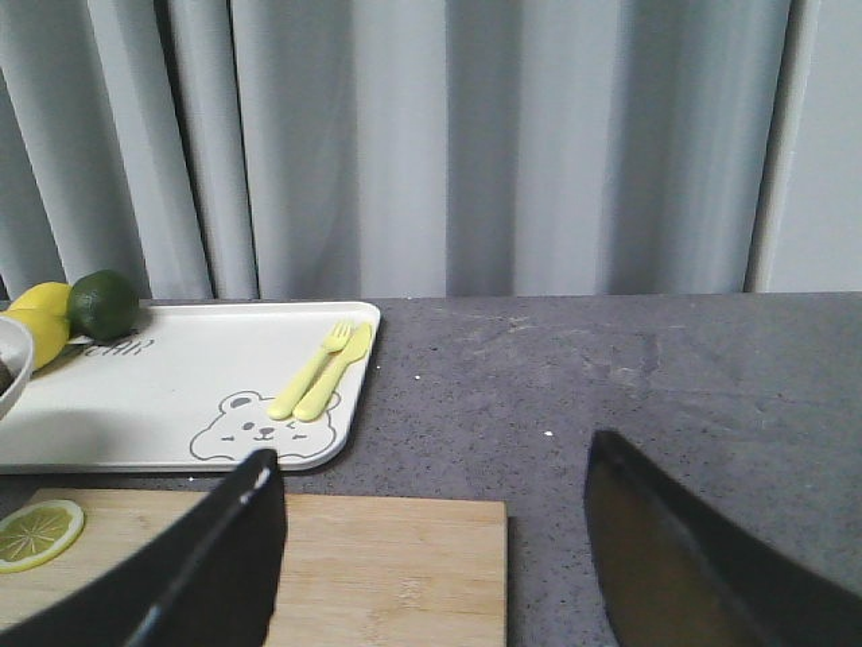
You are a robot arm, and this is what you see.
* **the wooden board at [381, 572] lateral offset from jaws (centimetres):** 3 to the left
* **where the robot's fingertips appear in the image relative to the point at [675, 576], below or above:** above
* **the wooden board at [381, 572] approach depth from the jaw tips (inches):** 8
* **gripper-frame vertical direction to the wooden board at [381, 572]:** down
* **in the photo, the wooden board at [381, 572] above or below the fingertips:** below
